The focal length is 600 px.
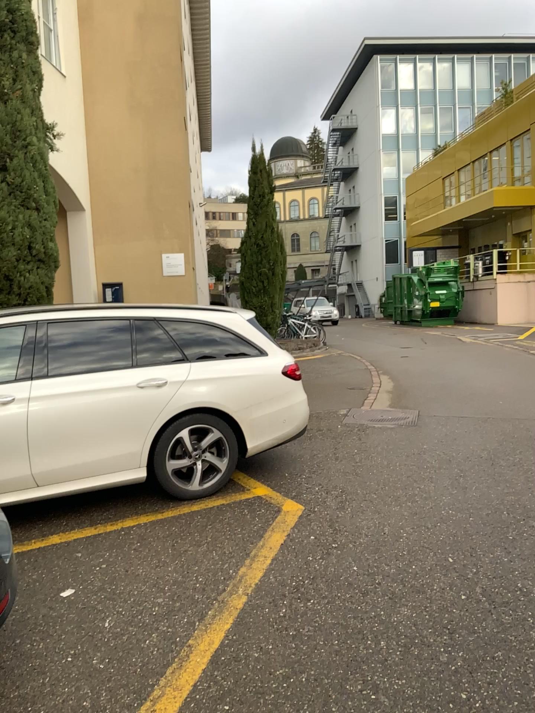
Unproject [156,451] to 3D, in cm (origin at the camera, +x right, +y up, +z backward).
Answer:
(-81, -76, -439)

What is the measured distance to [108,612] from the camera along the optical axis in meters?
2.92

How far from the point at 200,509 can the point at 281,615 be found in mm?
1468

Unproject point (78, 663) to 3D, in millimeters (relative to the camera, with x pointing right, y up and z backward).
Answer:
(-801, -1337, -2535)

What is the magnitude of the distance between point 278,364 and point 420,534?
1.81m

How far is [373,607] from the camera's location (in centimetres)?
290

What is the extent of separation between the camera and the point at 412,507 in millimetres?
4152

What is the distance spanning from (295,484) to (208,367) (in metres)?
1.14

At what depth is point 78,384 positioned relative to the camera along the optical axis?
4.11 m

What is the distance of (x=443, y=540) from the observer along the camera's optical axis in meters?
3.63

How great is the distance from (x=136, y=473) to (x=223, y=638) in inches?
70.2

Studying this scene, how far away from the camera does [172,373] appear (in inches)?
178

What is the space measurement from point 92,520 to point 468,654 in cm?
258

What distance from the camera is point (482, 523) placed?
3.86 m

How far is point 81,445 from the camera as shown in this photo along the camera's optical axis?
13.4 ft

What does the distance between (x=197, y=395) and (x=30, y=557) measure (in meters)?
1.53

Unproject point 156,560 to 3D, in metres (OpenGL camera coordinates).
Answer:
(-0.64, -1.23, -3.48)

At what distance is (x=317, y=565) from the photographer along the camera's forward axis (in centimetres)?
335
